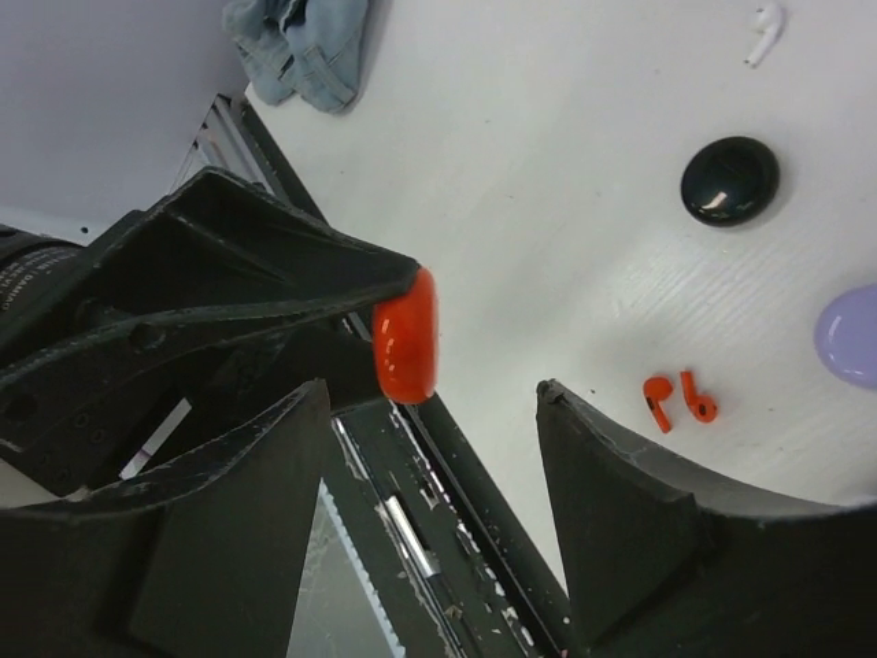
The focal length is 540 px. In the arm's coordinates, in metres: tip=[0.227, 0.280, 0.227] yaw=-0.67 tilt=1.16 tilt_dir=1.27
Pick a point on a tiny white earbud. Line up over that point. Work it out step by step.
Tiny white earbud: pixel (769, 19)
Where the gripper would land: (658, 396)
Gap right in the image ≈ 0.072 m
Gap up in the image ≈ 0.202 m
Image right, in the arm's axes = (cos(yaw), sin(yaw)) = (cos(-0.67), sin(-0.67)) = (0.784, -0.621)
Image up, in the arm's axes = (-sin(yaw), cos(yaw)) = (0.621, 0.784)
Move = gap right × image right + gap up × image up = 0.072 × (0.784, -0.621) + 0.202 × (0.621, 0.784) = (0.182, 0.114) m
Target = tip + move = (0.227, 0.280) + (0.182, 0.114) = (0.409, 0.394) m
Length of the move = √(0.182² + 0.114²) = 0.215 m
Already lined up (within 0.02 m)? 0.215 ≥ 0.02, so no
